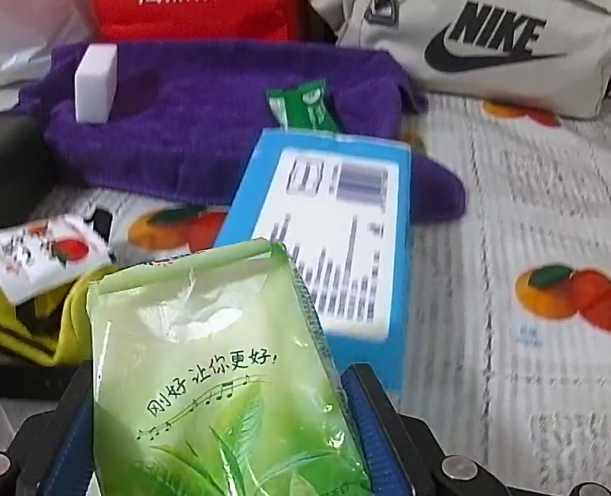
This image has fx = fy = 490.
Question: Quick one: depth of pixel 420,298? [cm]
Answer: 26.9

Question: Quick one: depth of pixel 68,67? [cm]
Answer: 44.1

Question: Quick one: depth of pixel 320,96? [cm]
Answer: 40.2

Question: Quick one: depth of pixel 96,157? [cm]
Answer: 31.7

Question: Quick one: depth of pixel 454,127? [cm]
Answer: 40.8

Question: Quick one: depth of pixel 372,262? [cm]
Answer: 20.7

